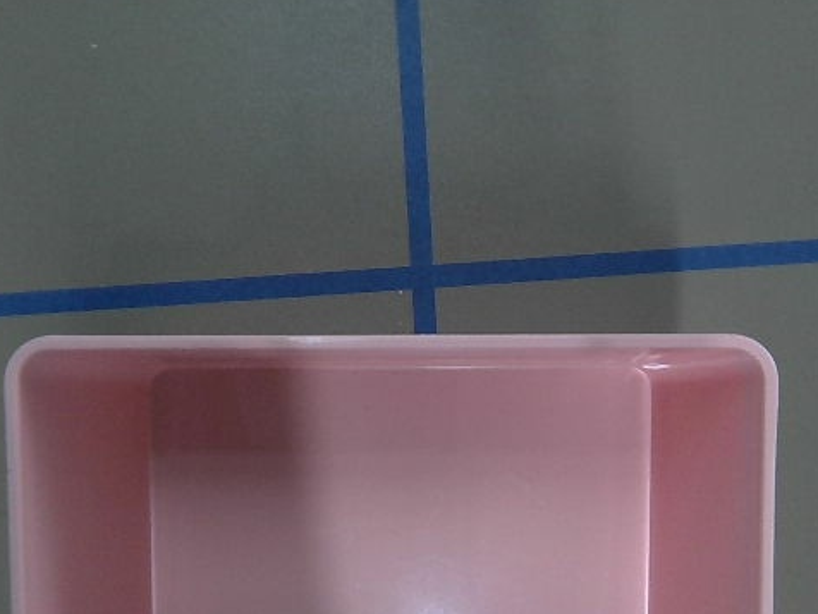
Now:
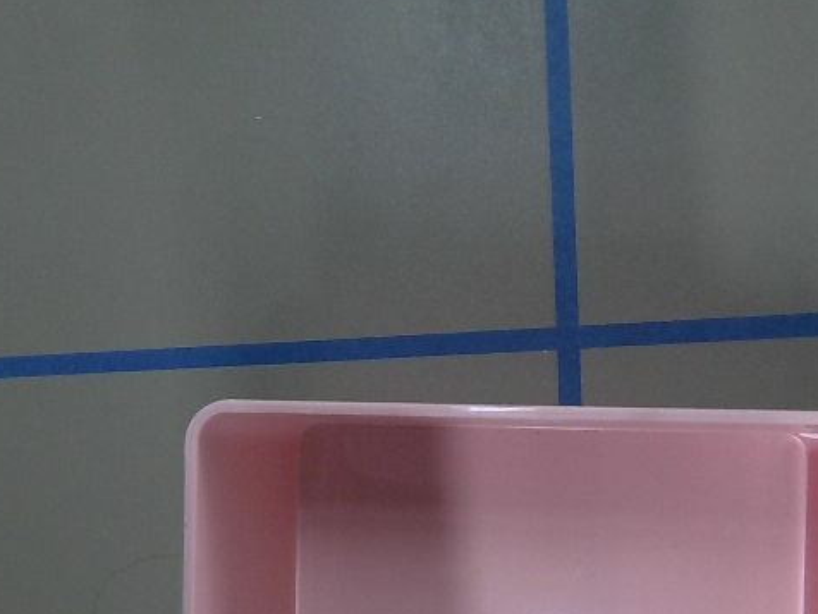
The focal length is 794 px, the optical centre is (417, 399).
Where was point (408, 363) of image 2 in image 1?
[260, 305]
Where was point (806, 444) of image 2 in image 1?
[649, 376]
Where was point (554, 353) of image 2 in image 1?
[409, 293]
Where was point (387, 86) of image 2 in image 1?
[230, 15]
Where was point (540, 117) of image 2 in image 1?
[389, 51]
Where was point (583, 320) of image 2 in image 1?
[437, 259]
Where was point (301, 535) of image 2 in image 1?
[154, 486]
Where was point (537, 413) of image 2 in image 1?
[374, 343]
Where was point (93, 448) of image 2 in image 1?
out of view
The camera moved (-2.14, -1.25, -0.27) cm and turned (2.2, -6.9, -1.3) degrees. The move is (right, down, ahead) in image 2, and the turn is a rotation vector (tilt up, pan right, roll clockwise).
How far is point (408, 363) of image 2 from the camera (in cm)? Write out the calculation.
Same point in image 1: (260, 305)
Lens distortion: small
Corrected for the turn = (260, 305) rotated by (-2.2, 6.9, 1.3) degrees = (360, 335)
Disparity in x = 360 - 408 = -48 px
Pixels from centre = 360 - 417 = -57 px
Depth = (focal length · move right - pixels from centre · move ahead) / disparity = (794 · (-2.14) - (-57) · (-0.27)) / (-48) = (-1699.16 - 15.39) / (-48) = -1714.55 / (-48) = 35.7 cm
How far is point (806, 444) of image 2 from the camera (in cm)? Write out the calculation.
Same point in image 1: (649, 376)
Lens distortion: small
Corrected for the turn = (649, 376) rotated by (-2.2, 6.9, 1.3) degrees = (757, 413)
Disparity in x = 757 - 806 = -49 px
Pixels from centre = 757 - 417 = 340 px
Depth = (focal length · move right - pixels from centre · move ahead) / disparity = (794 · (-2.14) - 340 · (-0.27)) / (-49) = (-1699.16 - (-91.8)) / (-49) = -1607.36 / (-49) = 32.8 cm
